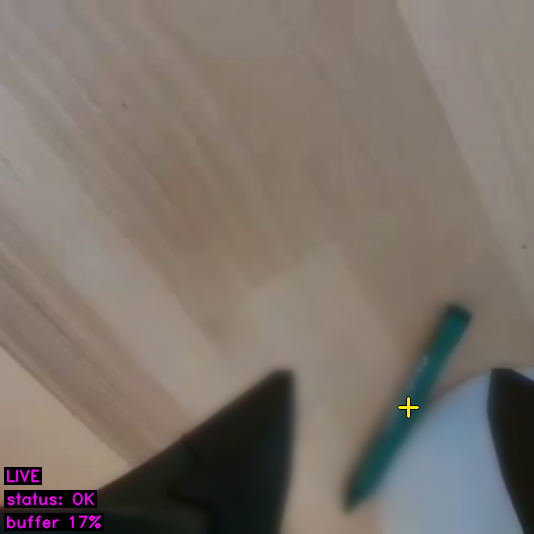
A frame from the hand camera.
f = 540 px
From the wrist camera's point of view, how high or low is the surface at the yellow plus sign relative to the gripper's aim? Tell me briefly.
Roughly 4.3 centimetres down.
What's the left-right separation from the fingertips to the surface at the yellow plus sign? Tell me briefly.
1.2 centimetres right, more or less.
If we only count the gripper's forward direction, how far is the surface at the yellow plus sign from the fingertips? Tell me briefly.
Looks like 6.8 centimetres.
